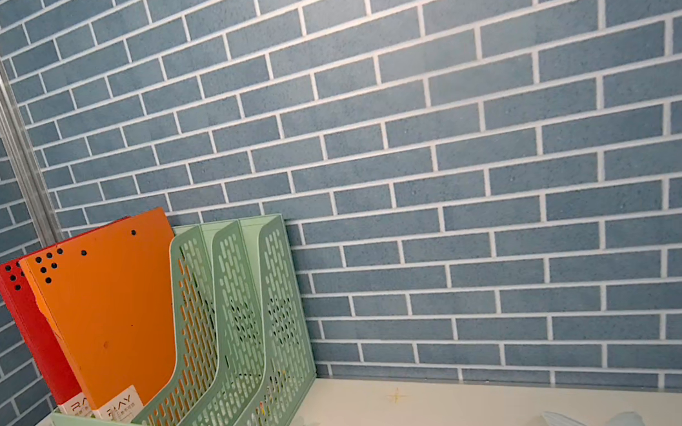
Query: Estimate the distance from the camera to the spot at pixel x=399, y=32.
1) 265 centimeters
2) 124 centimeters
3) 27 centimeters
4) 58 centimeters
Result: 4) 58 centimeters
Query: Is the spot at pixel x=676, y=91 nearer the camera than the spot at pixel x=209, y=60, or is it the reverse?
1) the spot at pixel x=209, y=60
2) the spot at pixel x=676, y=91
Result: 2) the spot at pixel x=676, y=91
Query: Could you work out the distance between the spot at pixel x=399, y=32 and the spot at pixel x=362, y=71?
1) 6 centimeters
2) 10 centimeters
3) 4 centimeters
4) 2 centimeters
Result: 1) 6 centimeters
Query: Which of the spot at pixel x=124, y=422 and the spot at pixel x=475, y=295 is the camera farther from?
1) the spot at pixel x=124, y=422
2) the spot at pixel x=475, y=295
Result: 2) the spot at pixel x=475, y=295
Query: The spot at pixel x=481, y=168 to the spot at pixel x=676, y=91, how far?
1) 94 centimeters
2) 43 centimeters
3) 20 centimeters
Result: 3) 20 centimeters
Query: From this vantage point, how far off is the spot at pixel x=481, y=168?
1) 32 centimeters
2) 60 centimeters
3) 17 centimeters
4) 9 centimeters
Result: 2) 60 centimeters
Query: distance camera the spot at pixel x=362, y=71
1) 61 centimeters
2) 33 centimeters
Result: 1) 61 centimeters
